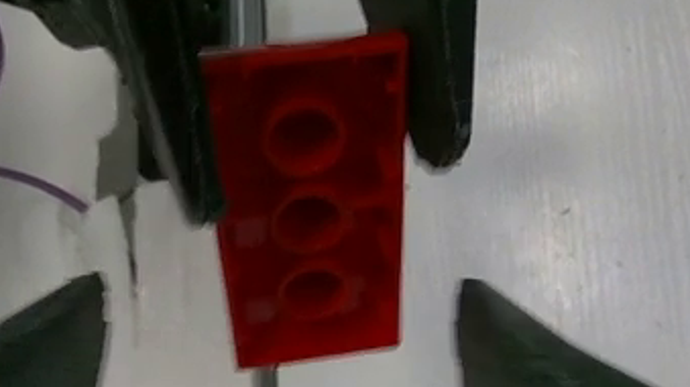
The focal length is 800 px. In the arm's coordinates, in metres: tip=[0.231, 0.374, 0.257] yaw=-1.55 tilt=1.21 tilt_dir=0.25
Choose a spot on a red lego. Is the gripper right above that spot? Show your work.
Red lego: pixel (306, 117)
Going straight down, the gripper lands at: (278, 294)
Offset right in the image ≈ 0.023 m
Offset up in the image ≈ 0.022 m
Image right, in the arm's axes = (cos(yaw), sin(yaw)) = (cos(-1.55), sin(-1.55)) = (0.021, -1.000)
Image up, in the arm's axes = (-sin(yaw), cos(yaw)) = (1.000, 0.021)
Move = offset right × image right + offset up × image up = 0.023 × (0.021, -1.000) + 0.022 × (1.000, 0.021) = (0.022, -0.023) m
Target = tip + move = (0.231, 0.374) + (0.022, -0.023) = (0.253, 0.351) m
Length of the move = √(0.022² + (-0.023)²) = 0.032 m
Lined up (within 0.02 m)? 0.032 ≥ 0.02, so no
